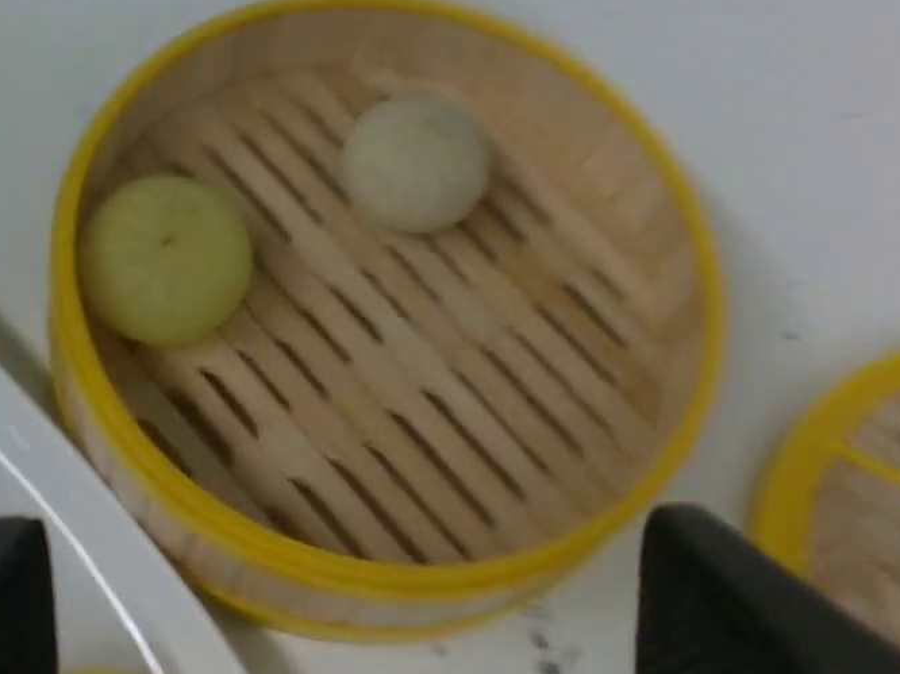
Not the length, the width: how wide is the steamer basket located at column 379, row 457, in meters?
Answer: about 0.223 meters
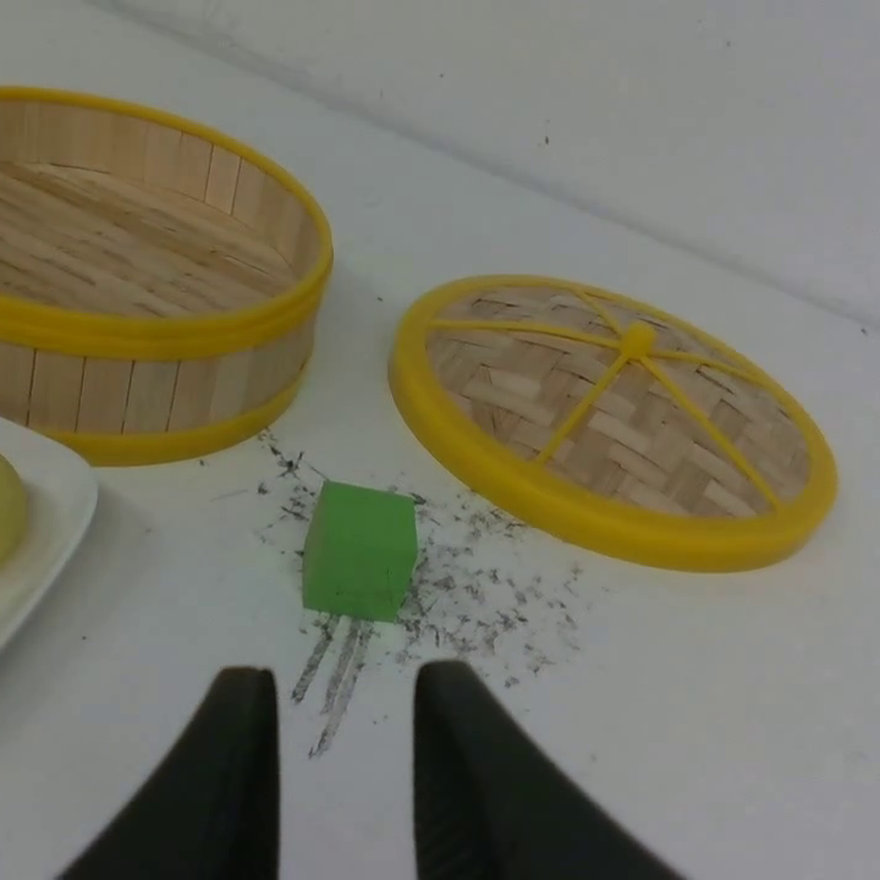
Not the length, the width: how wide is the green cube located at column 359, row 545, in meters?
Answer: about 0.040 meters
